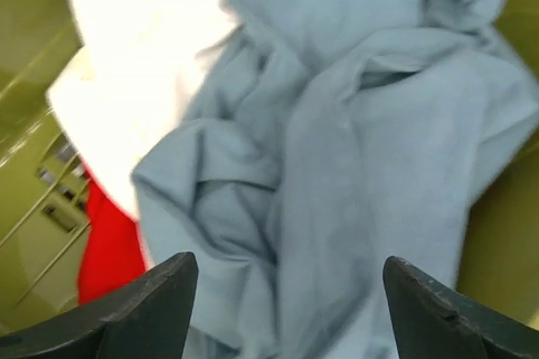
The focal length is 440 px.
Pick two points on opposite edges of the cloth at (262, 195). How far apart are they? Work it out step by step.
Physical span ≈ 16.8 cm
Endpoints: (138, 195), (479, 195)
Span in the image = 479 − 138 = 341 px
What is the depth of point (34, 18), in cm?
21.2
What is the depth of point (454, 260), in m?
0.20
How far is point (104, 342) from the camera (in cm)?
8.3
